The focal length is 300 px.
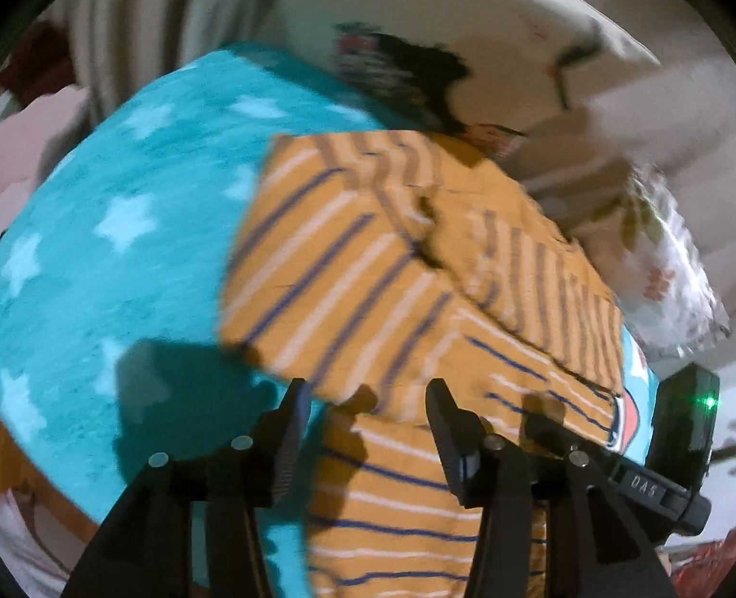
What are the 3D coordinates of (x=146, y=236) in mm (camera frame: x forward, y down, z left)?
(156, -43, 150)

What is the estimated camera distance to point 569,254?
13.51 inches

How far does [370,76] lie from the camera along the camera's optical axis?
234mm

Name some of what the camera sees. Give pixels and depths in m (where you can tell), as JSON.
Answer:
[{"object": "striped garment", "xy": [373, 274], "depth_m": 0.196}, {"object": "teal star blanket", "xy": [109, 225]}]

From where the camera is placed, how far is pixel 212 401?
146 millimetres

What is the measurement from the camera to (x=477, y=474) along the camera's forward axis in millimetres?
66

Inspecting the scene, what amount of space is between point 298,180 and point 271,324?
107mm

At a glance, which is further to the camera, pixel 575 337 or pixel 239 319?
pixel 575 337

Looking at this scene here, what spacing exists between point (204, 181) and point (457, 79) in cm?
22.9

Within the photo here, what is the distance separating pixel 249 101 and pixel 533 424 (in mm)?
405

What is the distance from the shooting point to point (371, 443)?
166mm

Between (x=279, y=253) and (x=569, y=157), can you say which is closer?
(x=279, y=253)

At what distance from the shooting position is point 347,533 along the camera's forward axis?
140 millimetres

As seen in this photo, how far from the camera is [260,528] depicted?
12.8 centimetres

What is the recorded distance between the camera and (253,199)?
193 mm

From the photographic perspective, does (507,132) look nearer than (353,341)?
No

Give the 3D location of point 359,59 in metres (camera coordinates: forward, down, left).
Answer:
(0.214, -0.230, 0.008)

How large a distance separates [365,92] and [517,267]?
9.52 inches
